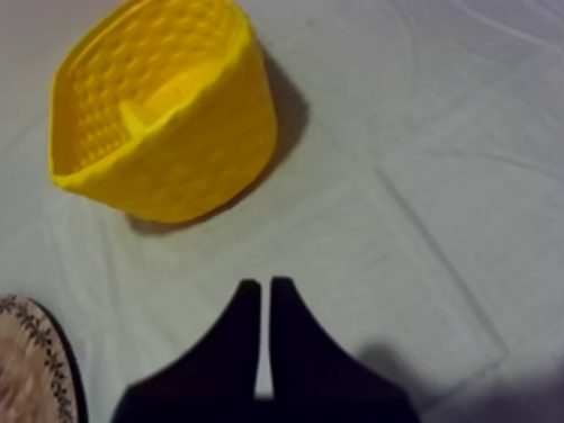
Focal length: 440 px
Which object has the greater depth, the point at (410, 90) or the point at (65, 52)?
A: the point at (65, 52) B: the point at (410, 90)
-> A
Which object has the greater depth, the point at (146, 65) or the yellow basket at (173, 180)?
A: the yellow basket at (173, 180) B: the point at (146, 65)
-> B
Which object has the greater depth, the point at (21, 124) or the point at (164, 95)?
A: the point at (164, 95) B: the point at (21, 124)
-> B
Could you work out the distance between the yellow basket at (173, 180) and the point at (164, 95)?
A: 15.7 inches B: 10.9 inches C: 5.2 inches D: 7.5 inches
-> D
